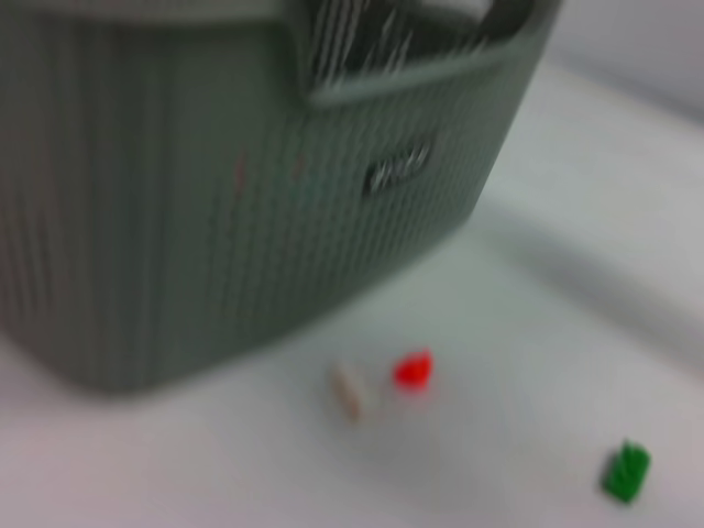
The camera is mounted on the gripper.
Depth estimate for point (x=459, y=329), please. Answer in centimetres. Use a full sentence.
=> Point (x=459, y=329) lies at roughly 41.1 centimetres from the camera.
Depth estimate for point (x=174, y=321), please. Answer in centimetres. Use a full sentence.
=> Point (x=174, y=321) lies at roughly 27.8 centimetres from the camera.
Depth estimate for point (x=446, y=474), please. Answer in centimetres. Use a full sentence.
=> Point (x=446, y=474) lies at roughly 32.0 centimetres from the camera.
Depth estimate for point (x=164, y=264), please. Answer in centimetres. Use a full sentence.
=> Point (x=164, y=264) lies at roughly 25.5 centimetres from the camera.
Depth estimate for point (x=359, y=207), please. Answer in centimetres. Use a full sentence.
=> Point (x=359, y=207) lies at roughly 32.9 centimetres from the camera.
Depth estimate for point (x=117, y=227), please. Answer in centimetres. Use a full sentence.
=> Point (x=117, y=227) lies at roughly 23.7 centimetres from the camera.
